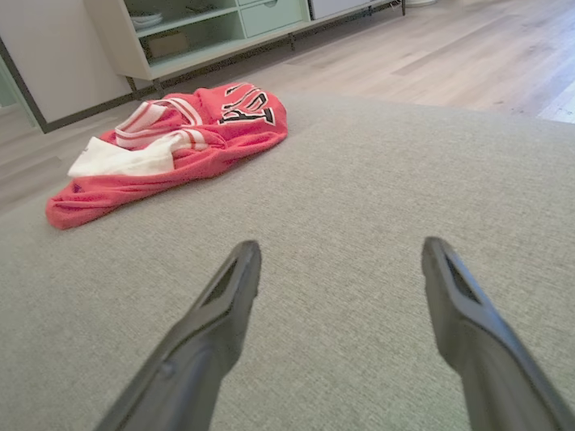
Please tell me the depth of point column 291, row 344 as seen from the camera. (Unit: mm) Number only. 194
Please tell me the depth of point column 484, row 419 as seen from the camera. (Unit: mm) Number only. 64
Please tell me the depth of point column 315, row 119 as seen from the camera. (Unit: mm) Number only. 441
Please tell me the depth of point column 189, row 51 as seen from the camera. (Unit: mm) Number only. 2107
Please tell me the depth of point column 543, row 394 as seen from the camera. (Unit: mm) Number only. 59
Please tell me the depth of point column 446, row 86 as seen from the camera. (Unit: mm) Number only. 1514
